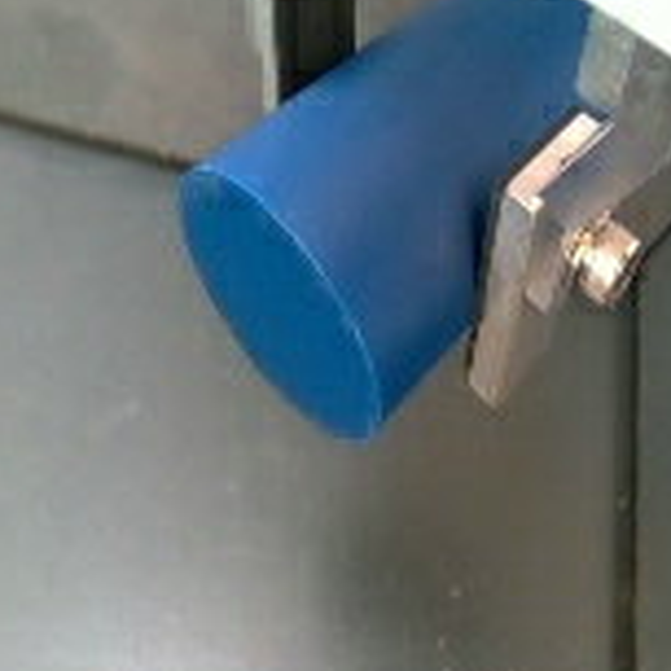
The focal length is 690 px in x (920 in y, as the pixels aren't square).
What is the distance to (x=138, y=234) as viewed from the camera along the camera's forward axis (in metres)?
0.282

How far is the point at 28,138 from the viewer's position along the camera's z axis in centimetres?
31.0

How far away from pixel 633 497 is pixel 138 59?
0.231 metres

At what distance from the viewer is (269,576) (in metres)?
0.213

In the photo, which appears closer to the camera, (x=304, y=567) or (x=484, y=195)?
(x=484, y=195)

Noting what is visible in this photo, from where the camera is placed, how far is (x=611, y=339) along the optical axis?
257 millimetres

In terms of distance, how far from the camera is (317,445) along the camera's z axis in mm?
236

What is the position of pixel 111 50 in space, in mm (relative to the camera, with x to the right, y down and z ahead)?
(-93, -89, 293)

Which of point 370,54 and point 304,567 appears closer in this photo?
point 370,54

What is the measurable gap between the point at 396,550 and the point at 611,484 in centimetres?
7.6

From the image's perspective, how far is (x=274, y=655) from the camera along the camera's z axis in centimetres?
20.1

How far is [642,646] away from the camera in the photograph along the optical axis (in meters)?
0.192

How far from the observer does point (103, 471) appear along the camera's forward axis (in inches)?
9.07

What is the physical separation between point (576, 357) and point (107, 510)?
6.74 inches

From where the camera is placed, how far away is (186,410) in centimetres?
24.3

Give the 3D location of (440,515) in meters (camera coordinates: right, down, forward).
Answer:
(0.035, 0.044, 0.223)

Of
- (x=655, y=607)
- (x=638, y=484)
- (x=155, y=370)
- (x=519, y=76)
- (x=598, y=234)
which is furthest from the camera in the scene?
(x=155, y=370)

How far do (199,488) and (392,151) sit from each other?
0.131m

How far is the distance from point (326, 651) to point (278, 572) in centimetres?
2.5

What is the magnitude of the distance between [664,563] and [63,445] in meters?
0.196

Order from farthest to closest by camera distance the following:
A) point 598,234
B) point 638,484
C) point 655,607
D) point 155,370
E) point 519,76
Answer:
point 155,370
point 638,484
point 655,607
point 519,76
point 598,234

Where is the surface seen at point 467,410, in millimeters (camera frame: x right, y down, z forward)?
(47, 20, 243)

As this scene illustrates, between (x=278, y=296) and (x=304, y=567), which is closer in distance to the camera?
(x=278, y=296)
